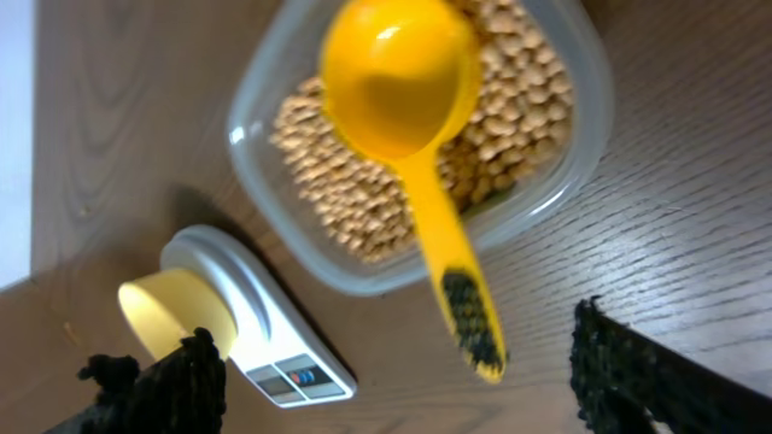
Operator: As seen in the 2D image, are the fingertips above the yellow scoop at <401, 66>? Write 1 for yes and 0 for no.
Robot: 0
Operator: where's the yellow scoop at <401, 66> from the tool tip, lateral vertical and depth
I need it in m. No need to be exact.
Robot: right by 0.01 meters, up by 0.06 meters, forward by 0.10 meters
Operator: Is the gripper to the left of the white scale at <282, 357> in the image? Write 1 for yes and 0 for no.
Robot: 0
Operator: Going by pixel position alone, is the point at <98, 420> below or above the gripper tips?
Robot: below
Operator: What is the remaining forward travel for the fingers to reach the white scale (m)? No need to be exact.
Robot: around 0.22 meters
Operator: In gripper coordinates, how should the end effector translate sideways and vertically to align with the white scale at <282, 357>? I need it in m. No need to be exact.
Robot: left by 0.10 meters, down by 0.21 meters
